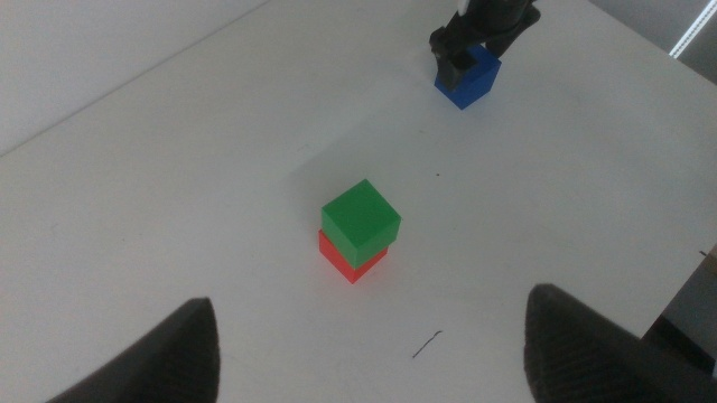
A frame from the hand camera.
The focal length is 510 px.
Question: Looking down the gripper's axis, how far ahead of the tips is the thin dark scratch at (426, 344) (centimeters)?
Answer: ~30.3 cm.

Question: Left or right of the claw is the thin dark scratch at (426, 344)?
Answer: Right.

